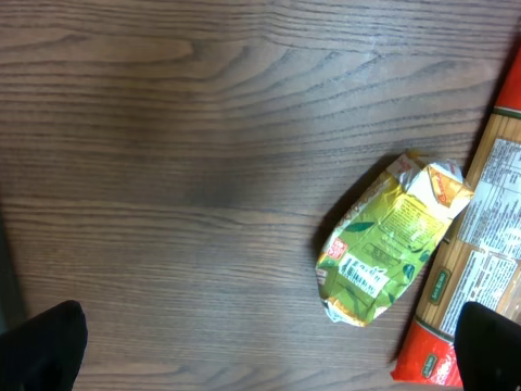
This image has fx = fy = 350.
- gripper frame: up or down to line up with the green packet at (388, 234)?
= down
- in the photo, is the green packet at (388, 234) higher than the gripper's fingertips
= Yes.
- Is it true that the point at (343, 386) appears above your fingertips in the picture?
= No.
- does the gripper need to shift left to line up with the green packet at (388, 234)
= No.
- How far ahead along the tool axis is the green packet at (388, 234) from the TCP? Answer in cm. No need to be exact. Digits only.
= 14
